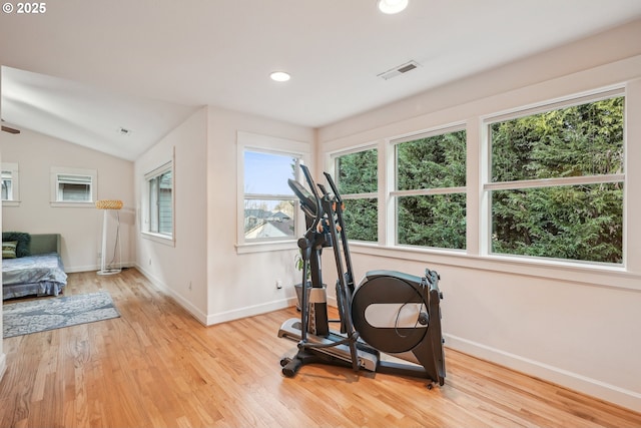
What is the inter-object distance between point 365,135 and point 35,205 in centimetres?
675

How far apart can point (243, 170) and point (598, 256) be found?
331 cm

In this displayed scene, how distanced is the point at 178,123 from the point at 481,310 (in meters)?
4.08

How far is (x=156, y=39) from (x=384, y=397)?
9.31 feet

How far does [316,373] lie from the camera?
236 centimetres

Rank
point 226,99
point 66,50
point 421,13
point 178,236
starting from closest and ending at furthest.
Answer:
point 421,13 < point 66,50 < point 226,99 < point 178,236

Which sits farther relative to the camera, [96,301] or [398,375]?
[96,301]

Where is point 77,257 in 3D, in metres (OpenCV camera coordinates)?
(-5.15, 0.91, 6.51)

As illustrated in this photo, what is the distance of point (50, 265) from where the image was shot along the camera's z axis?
4.82m

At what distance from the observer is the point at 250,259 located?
3682mm

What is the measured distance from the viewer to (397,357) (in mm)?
2268

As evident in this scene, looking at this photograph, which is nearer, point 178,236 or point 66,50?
point 66,50

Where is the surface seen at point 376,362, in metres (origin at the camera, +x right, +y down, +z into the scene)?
(0.42, 1.12, 2.32)

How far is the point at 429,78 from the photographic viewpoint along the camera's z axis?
8.76 ft

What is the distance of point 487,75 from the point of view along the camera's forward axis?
2.54m

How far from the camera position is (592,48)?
2051 mm

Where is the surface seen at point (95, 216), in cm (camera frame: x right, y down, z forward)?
(-491, 4, 670)

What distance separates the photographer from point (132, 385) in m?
2.20

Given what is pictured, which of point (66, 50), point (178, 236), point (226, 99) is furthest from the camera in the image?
point (178, 236)

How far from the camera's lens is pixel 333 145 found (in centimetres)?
402

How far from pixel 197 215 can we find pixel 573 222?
11.6 feet

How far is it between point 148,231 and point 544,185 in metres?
6.35

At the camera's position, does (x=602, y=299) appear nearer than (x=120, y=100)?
Yes
